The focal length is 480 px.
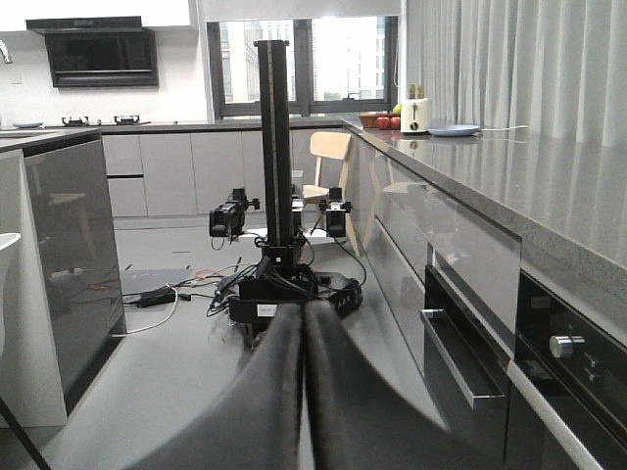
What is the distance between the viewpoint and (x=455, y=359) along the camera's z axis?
1184 mm

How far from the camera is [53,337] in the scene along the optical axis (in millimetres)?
1594

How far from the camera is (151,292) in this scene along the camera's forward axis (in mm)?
2656

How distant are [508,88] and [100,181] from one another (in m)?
1.835

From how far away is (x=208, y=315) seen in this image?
234.4cm

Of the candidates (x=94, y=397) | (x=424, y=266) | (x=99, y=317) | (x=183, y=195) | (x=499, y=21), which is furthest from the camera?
(x=183, y=195)

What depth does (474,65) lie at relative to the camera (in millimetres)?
2592

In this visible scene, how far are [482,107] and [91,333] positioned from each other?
6.905ft

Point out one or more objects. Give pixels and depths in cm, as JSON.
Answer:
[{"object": "dark glossy cabinet", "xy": [69, 255], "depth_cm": 173.9}]

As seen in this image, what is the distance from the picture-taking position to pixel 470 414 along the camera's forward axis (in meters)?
1.146

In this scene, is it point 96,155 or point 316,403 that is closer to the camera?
point 316,403

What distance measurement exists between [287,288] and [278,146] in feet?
1.997

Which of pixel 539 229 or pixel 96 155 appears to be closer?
pixel 539 229

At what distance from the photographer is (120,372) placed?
1.928 m

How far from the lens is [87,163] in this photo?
1.946 metres

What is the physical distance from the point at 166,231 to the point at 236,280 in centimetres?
167.4

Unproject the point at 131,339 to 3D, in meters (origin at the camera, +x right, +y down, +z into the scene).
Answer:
(-0.758, 0.565, 2.180)

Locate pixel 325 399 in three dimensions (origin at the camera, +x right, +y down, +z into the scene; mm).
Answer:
(4, 29, 76)
